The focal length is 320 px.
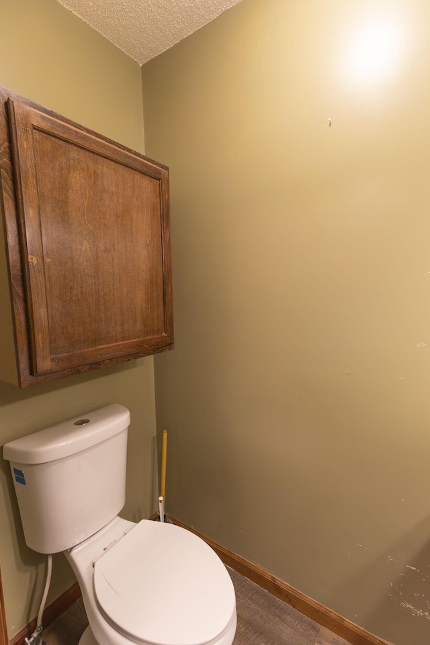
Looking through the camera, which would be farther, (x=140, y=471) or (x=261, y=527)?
(x=140, y=471)

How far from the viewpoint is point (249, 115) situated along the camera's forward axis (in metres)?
1.23

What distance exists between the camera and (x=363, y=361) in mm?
1089

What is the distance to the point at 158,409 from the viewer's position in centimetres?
169

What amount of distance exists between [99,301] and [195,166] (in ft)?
2.56

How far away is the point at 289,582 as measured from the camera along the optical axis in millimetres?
1338

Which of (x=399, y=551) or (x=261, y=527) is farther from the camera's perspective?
(x=261, y=527)

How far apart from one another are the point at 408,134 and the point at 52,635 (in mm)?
2167

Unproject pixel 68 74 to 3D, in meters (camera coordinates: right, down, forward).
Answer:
(-0.57, -0.97, 1.23)

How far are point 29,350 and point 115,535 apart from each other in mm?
815

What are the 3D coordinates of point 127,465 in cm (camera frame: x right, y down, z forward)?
(-43, 70, 156)

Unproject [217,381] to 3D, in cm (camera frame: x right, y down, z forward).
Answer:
(1, 27, 145)

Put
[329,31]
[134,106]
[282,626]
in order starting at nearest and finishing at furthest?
[329,31] < [282,626] < [134,106]

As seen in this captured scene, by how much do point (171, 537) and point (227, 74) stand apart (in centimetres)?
177

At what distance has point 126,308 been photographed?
1127mm

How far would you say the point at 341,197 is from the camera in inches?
42.4

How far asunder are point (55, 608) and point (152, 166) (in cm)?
178

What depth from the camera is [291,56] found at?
1.12m

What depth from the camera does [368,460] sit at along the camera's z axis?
1.11 metres

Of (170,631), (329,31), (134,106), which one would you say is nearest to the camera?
(170,631)

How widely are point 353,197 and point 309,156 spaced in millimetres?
224

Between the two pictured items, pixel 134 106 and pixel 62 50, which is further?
pixel 134 106

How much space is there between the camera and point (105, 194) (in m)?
1.03
